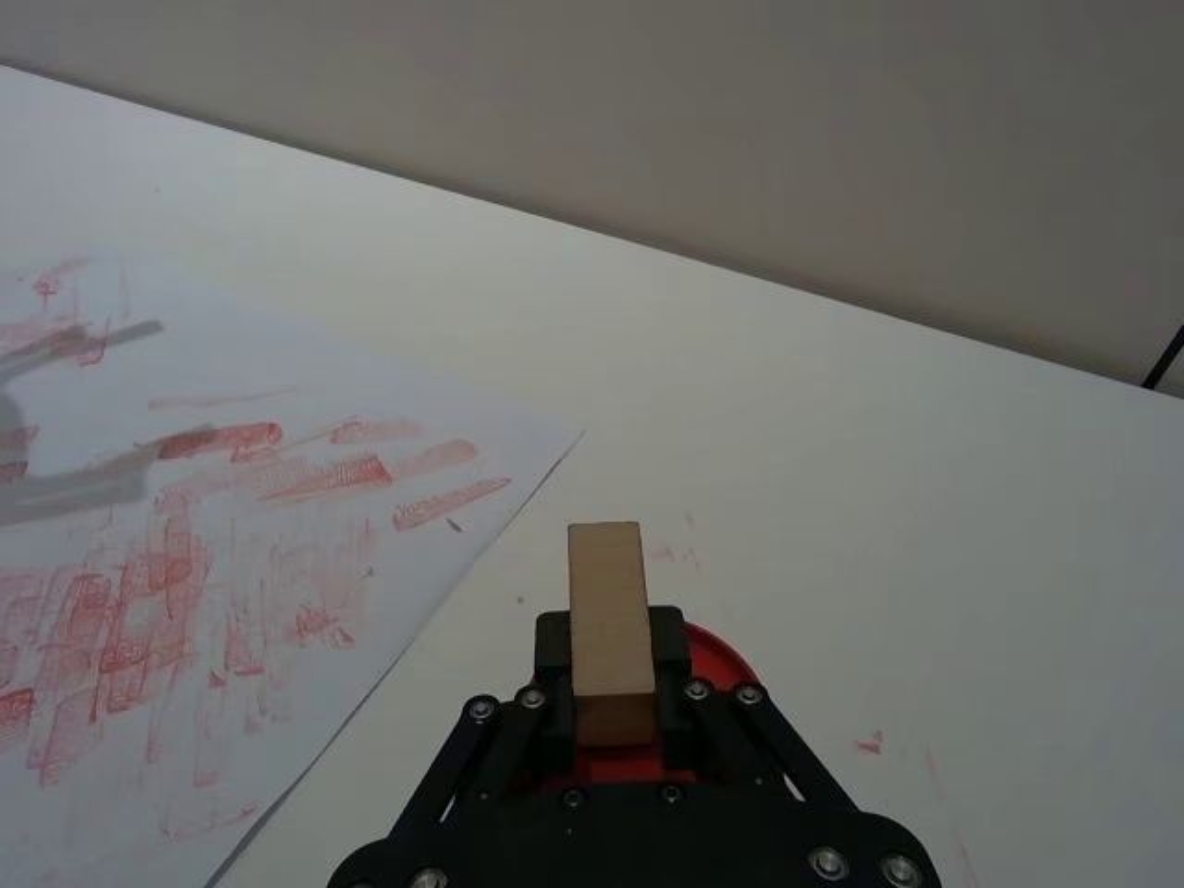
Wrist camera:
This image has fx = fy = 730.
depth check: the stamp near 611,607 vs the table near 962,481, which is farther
The table
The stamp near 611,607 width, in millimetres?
17 mm
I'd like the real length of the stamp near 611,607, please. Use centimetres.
5.0 cm
